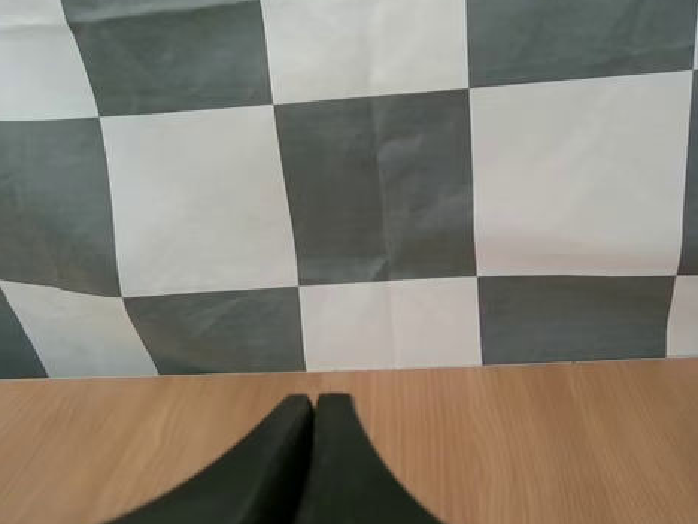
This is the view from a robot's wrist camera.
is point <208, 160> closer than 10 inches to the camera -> Nope.
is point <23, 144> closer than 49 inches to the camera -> Yep.
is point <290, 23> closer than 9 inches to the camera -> Nope.
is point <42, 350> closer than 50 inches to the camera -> Yep.
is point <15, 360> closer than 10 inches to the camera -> Nope.
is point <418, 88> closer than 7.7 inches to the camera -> Nope.
